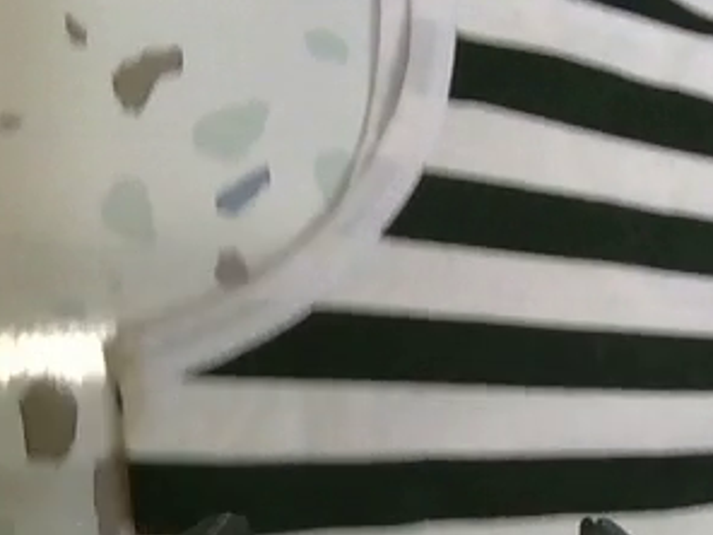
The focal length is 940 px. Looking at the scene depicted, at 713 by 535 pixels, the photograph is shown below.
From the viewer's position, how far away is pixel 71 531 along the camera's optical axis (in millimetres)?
215

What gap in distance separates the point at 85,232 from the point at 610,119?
158mm

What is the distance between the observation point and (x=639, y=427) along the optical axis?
11.20 inches

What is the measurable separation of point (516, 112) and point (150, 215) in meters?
0.109

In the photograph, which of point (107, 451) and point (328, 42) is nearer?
point (107, 451)

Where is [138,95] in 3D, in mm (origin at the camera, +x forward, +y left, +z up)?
(229, 49, 39)

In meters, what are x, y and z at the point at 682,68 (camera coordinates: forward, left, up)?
(0.301, -0.105, 0.064)

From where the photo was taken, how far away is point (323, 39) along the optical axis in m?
0.250

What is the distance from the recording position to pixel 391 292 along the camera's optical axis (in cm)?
25.2

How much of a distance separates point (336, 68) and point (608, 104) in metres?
0.089

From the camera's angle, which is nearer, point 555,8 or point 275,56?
point 275,56

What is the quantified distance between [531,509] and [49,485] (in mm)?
132

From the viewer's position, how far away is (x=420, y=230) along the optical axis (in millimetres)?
257

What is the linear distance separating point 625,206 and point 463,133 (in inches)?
2.36

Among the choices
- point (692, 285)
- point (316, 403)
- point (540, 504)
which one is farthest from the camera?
point (692, 285)

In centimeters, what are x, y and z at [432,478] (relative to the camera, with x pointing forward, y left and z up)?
(25.4, -2.1, -5.8)

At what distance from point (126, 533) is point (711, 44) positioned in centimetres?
23.4

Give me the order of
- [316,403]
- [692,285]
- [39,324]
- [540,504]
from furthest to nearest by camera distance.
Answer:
1. [692,285]
2. [540,504]
3. [316,403]
4. [39,324]

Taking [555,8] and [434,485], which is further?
[555,8]

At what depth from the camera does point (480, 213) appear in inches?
10.45

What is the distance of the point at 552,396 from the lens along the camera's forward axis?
0.272 meters

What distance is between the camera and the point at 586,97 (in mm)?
284

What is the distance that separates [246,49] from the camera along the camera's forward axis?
241mm
